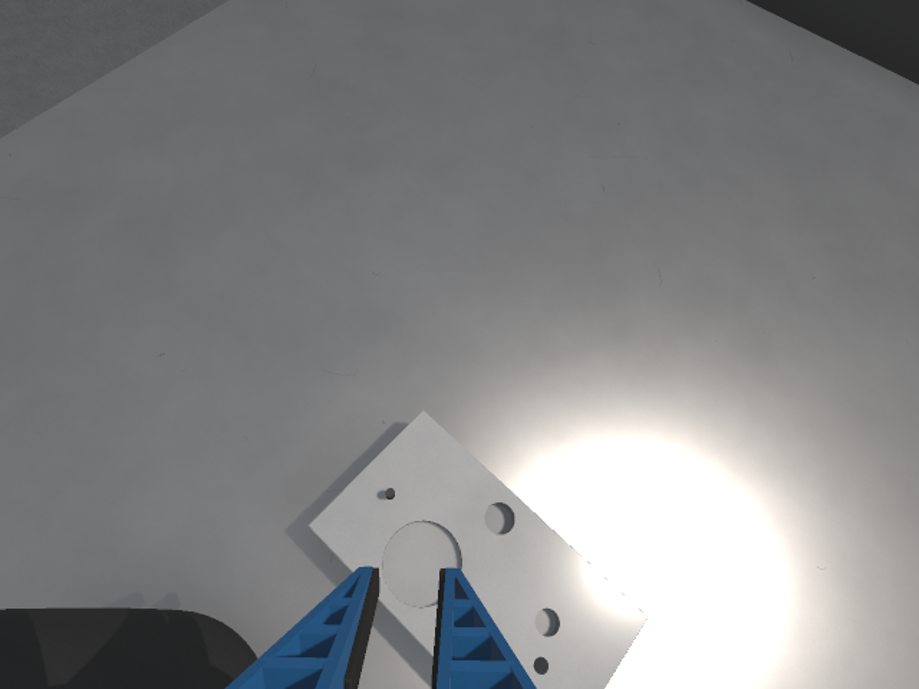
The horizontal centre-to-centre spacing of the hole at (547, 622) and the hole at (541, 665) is 1.8 cm.
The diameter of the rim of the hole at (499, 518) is 1.6 cm.
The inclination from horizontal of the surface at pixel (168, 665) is 88 degrees.
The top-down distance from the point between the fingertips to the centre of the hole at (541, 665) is 7.4 cm.
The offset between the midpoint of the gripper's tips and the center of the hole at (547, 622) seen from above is 7.1 cm.
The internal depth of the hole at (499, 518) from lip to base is 0.9 cm.
